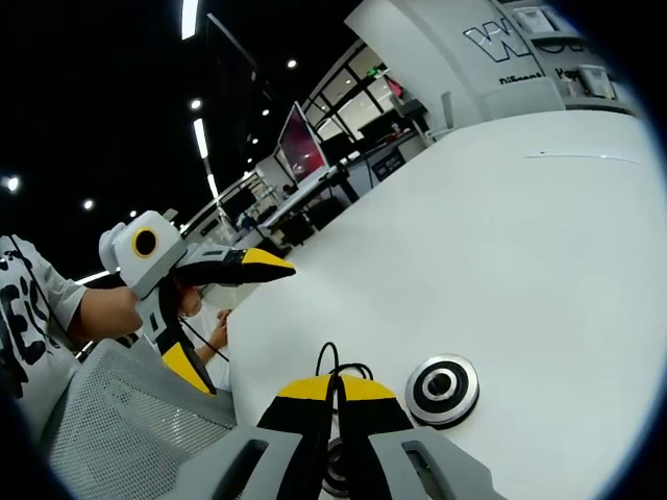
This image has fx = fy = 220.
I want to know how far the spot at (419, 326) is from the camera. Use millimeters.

161 millimeters

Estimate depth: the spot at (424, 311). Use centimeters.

17.0 centimeters

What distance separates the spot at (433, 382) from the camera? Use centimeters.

9.9 centimeters

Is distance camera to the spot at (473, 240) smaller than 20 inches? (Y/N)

Y

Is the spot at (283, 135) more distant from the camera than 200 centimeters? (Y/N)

N

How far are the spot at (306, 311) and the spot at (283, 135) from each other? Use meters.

0.714 meters

